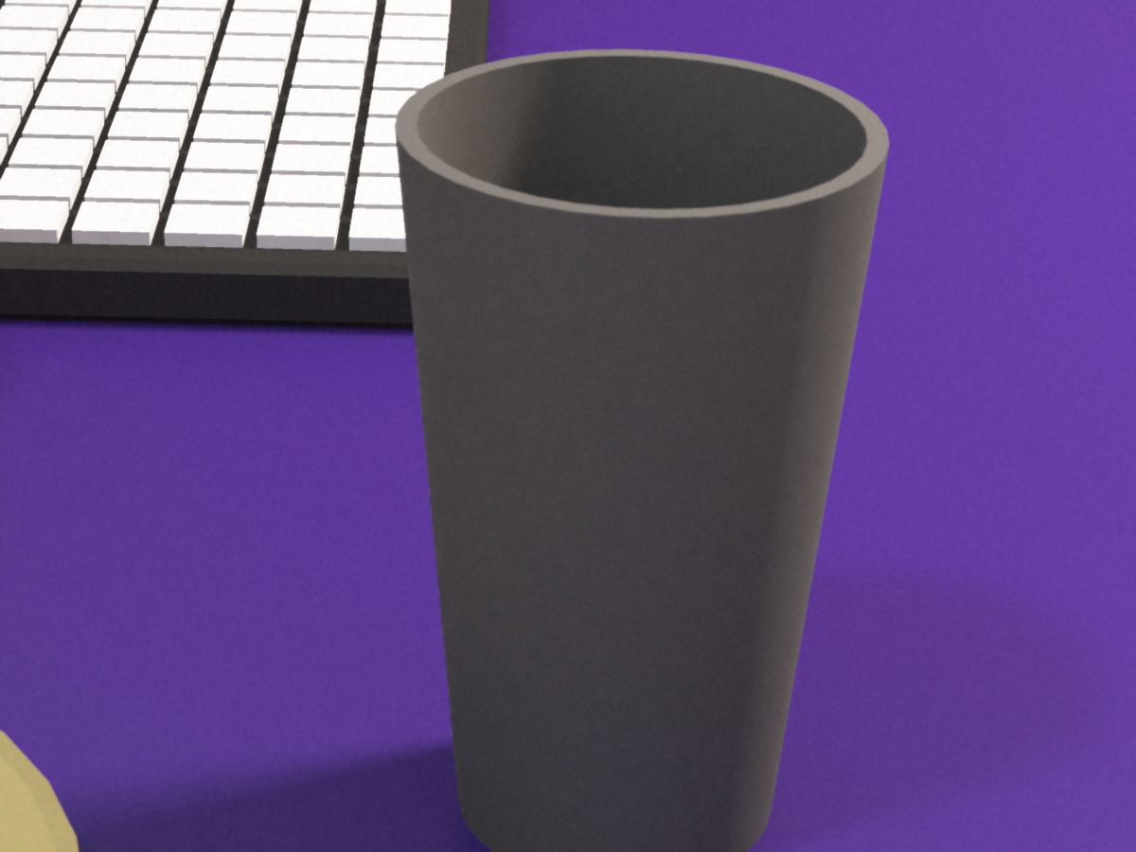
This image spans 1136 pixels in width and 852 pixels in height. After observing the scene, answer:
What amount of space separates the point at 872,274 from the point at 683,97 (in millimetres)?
219

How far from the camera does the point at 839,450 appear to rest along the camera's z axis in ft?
1.94

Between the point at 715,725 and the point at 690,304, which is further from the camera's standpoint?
the point at 715,725

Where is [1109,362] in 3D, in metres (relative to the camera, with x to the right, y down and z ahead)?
(0.111, -0.013, 0.631)

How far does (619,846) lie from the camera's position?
449mm

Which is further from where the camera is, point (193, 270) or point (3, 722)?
point (193, 270)

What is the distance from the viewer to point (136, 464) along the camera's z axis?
0.58m

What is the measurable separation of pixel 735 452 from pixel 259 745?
4.27 inches

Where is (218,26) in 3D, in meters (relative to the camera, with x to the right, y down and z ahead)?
(-0.087, -0.099, 0.767)

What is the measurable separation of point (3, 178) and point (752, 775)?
0.902 feet

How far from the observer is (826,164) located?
0.44m

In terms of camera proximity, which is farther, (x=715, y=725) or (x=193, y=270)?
(x=193, y=270)

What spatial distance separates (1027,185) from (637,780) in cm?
31.5

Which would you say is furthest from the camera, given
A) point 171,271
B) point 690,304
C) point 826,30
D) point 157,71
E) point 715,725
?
point 826,30

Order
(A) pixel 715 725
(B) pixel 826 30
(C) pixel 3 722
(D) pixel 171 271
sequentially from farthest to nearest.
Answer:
(B) pixel 826 30
(D) pixel 171 271
(C) pixel 3 722
(A) pixel 715 725

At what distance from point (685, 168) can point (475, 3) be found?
0.34m

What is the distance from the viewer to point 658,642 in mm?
431

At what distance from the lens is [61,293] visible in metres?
0.63

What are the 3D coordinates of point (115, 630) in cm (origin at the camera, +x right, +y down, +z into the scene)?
(-7.6, 3.4, 51.8)

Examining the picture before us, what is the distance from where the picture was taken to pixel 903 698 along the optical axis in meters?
0.51

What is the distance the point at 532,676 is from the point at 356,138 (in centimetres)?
28.2

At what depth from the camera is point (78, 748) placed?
1.588ft

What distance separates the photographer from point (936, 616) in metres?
0.53
